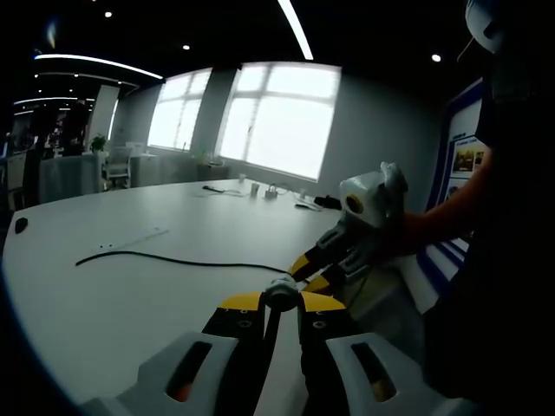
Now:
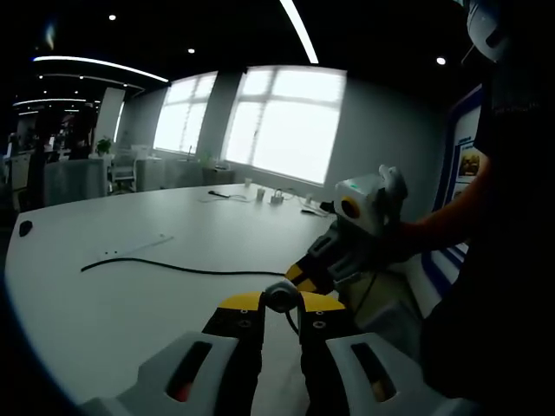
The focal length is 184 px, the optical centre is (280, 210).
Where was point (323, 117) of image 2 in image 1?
[317, 113]
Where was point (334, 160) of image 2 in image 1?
[328, 156]
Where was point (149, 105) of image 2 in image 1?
[143, 102]
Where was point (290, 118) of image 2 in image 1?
[284, 114]
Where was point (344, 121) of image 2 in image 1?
[338, 117]
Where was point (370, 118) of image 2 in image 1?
[365, 114]
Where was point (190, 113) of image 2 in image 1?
[184, 109]
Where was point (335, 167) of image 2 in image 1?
[329, 163]
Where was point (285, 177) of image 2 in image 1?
[279, 172]
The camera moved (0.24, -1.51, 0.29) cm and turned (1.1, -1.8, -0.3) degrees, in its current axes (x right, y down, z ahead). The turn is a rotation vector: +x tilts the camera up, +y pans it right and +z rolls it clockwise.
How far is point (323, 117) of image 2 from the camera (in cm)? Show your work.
Same point in image 1: (317, 113)
Lens distortion: too large to triangulate
Estimated depth ≈ 233.5 cm
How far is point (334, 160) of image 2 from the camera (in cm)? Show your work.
Same point in image 1: (328, 156)
Lens distortion: small
With the camera's turn undone = (328, 156) rotated by (-1.1, 1.8, 0.3) degrees = (334, 160)
Shift in x = 334 - 334 = 0 px, too small to triangulate
Estimated depth ≈ 232.7 cm
